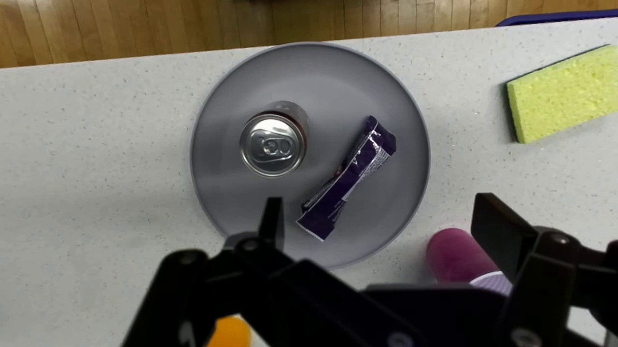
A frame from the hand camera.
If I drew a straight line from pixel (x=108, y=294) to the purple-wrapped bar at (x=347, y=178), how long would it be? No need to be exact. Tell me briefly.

Around 351 millimetres, point to point.

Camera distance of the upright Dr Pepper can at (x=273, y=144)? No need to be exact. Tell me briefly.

About 290 millimetres.

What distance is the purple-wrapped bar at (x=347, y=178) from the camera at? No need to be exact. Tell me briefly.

About 373 millimetres from the camera.

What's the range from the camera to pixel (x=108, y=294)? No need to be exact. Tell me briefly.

Around 461 millimetres.

